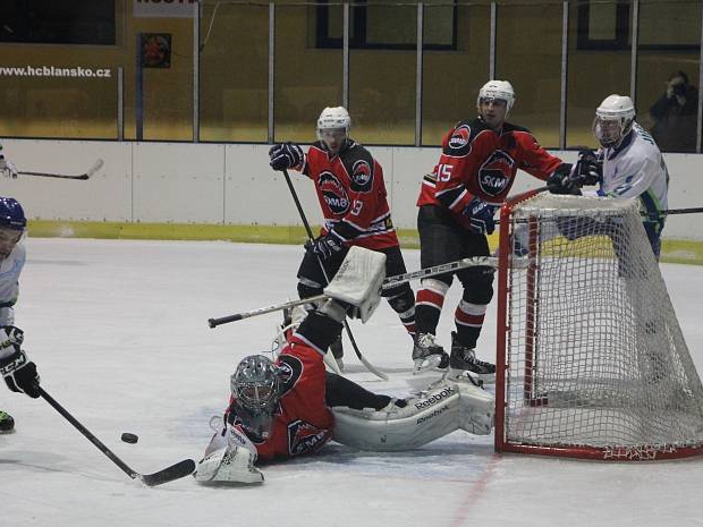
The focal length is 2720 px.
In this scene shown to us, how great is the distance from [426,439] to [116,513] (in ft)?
5.24

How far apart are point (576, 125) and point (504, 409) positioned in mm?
11979

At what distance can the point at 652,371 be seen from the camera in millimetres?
8542

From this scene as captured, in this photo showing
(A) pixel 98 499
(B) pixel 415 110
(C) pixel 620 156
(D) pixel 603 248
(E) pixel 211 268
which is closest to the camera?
(A) pixel 98 499

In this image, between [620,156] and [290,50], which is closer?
[620,156]

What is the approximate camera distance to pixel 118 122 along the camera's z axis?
21295 mm

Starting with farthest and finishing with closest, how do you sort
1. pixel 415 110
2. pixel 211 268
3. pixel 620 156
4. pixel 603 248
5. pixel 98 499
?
pixel 415 110
pixel 211 268
pixel 620 156
pixel 603 248
pixel 98 499

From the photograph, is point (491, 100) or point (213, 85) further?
point (213, 85)

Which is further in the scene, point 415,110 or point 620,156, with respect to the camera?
point 415,110

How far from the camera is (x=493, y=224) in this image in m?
10.8

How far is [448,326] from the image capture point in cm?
1348

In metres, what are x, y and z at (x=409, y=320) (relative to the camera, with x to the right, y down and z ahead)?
(0.24, 0.24, 11.39)

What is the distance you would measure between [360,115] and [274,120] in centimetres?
70

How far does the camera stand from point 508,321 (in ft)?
28.0

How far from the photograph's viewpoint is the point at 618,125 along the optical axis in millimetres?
10253

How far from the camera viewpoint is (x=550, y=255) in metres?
8.73

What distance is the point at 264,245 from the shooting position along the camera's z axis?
20135 millimetres

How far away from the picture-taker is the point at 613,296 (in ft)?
28.5

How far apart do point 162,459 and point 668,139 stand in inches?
454

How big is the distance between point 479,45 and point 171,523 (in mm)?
14083

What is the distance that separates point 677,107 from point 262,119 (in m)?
3.61

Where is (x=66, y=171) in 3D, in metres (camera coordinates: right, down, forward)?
(-2.19, -0.70, 20.79)

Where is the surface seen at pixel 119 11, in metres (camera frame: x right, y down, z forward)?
(-1.93, -2.10, 22.61)
